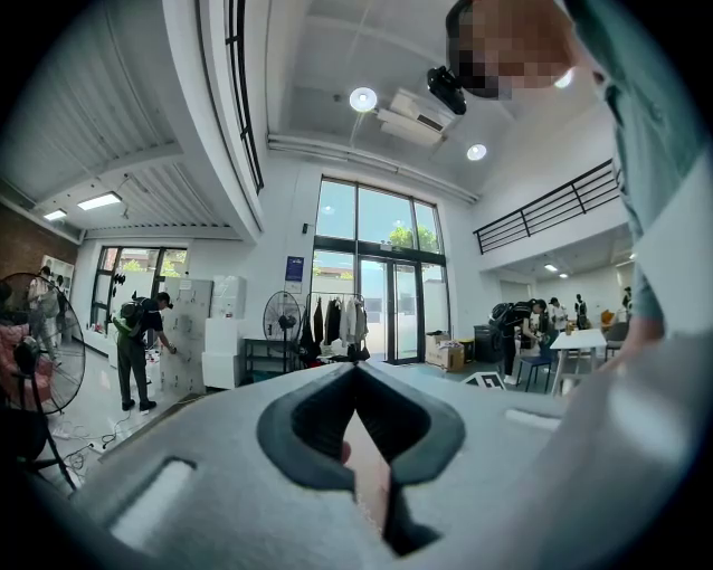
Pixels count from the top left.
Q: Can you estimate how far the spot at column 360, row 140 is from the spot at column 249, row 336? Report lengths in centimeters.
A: It's about 521 centimeters.
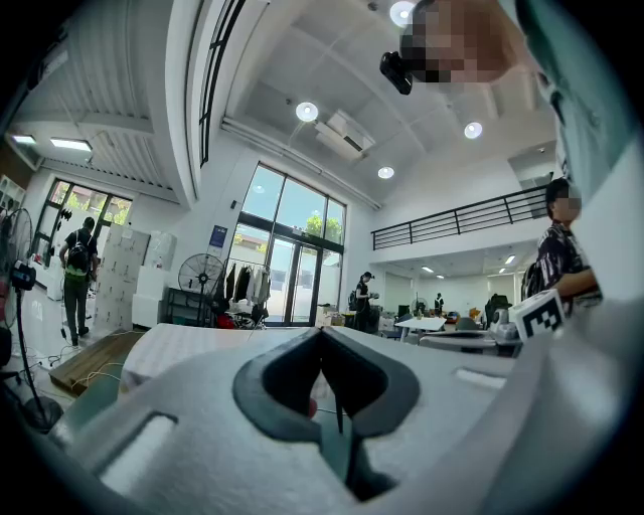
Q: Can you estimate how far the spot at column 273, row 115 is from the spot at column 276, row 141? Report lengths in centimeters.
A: It's about 105 centimeters.
